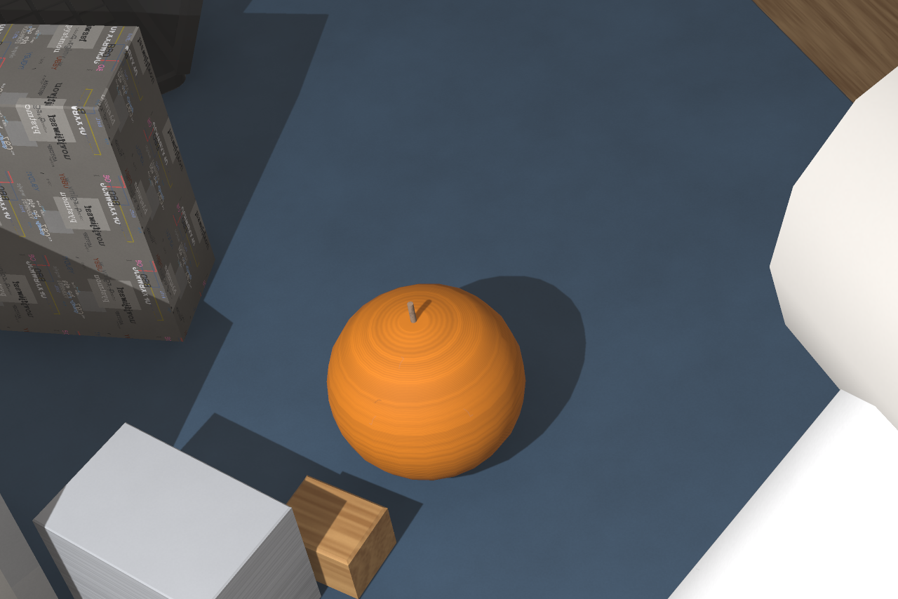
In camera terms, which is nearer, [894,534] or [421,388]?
[894,534]

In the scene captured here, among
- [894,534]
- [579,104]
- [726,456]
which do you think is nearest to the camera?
[894,534]

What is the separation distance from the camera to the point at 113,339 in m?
0.773

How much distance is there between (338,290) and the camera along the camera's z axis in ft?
2.549

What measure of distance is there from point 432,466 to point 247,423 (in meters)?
0.111

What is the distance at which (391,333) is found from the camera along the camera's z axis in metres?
0.651

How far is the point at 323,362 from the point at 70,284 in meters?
0.123

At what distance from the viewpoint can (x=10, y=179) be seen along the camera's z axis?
0.702 metres

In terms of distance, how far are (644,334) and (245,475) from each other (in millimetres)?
190

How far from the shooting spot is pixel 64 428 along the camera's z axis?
0.739 m

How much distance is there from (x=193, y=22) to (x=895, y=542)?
0.654m

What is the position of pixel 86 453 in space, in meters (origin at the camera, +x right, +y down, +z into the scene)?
(-0.163, 0.069, 0.727)

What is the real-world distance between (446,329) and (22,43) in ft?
0.737

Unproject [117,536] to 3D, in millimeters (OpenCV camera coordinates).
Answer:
(-126, 90, 614)

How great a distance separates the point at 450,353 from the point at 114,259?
0.178m

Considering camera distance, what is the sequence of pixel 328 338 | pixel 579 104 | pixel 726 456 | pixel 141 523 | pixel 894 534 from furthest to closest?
1. pixel 579 104
2. pixel 328 338
3. pixel 726 456
4. pixel 141 523
5. pixel 894 534

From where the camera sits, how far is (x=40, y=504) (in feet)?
2.331

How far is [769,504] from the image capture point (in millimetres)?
319

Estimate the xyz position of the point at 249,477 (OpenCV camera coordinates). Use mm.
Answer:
(-87, 78, 707)

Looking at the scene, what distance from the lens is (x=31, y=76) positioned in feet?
2.228

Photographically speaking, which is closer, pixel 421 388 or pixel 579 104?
pixel 421 388

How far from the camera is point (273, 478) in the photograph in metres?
0.705

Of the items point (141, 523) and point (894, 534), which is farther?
point (141, 523)
